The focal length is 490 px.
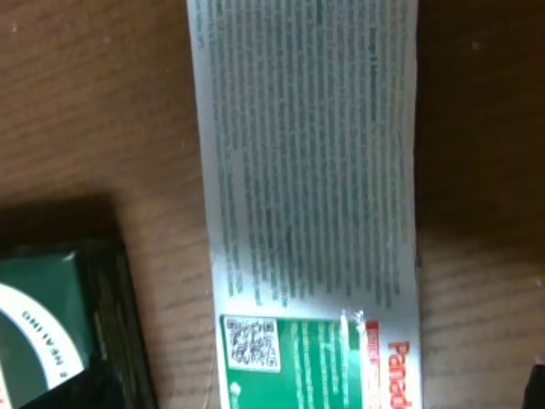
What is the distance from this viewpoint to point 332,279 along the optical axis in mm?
121

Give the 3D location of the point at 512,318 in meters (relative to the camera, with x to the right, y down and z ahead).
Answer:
(0.066, 0.031, 0.128)

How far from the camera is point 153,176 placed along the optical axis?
5.68 inches

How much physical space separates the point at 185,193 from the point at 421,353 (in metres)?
0.081

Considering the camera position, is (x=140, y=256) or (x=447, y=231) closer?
(x=447, y=231)

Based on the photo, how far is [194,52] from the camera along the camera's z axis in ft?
0.433

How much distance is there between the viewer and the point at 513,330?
128mm

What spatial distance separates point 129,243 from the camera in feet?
0.489

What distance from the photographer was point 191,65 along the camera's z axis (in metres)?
0.137

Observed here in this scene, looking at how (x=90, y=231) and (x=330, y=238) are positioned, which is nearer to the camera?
(x=330, y=238)

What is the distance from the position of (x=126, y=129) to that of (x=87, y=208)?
0.027 meters

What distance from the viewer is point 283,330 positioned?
0.117 meters

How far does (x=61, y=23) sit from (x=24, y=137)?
3.4 cm

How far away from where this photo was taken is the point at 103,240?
0.148m

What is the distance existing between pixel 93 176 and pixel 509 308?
12.4 cm

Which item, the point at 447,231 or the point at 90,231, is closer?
the point at 447,231

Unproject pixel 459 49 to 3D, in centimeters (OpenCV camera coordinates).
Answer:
(4.7, -3.9, 12.1)

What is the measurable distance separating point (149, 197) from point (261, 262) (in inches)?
1.62

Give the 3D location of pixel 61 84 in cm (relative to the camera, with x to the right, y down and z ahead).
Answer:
(-5.9, -3.4, 14.6)

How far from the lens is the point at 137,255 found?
14.9 cm

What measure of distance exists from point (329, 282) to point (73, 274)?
0.064 m
